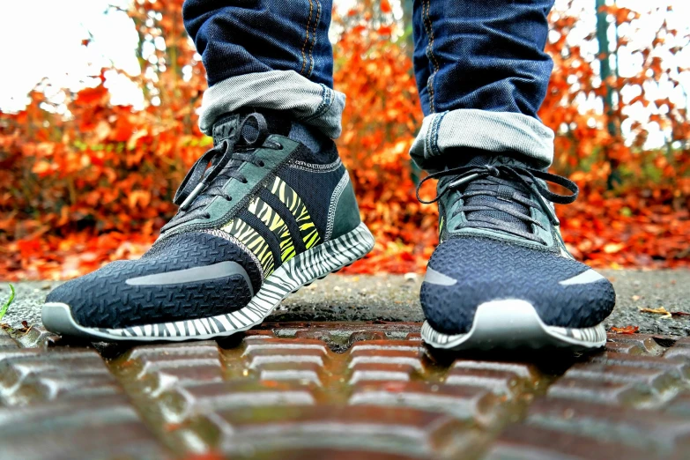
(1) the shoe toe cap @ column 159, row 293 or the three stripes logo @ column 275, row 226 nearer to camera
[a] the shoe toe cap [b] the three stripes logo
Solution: [a] the shoe toe cap
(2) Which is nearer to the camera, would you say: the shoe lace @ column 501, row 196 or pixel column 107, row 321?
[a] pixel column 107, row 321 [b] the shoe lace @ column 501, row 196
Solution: [a] pixel column 107, row 321
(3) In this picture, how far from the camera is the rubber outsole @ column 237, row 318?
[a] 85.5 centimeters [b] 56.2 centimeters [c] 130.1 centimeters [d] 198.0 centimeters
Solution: [b] 56.2 centimeters
